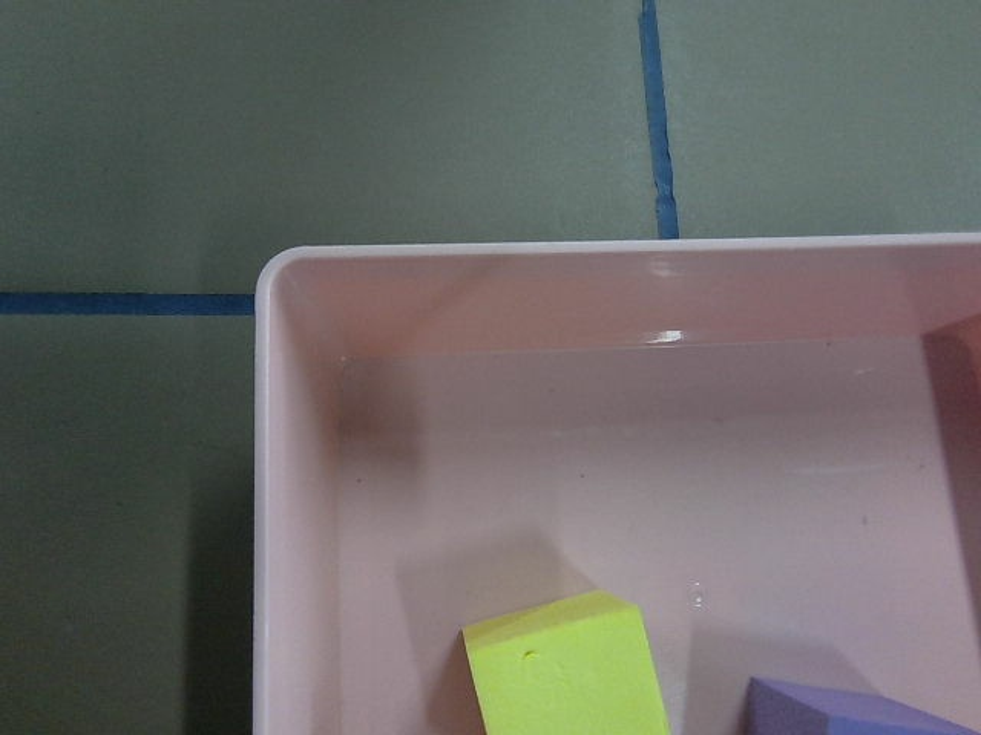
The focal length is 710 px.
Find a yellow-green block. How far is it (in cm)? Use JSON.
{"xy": [563, 666], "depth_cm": 24.1}
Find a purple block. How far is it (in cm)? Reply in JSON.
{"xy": [785, 708], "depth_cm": 27.5}
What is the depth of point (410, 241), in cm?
33.6
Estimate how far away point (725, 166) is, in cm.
35.9
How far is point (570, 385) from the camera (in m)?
0.33
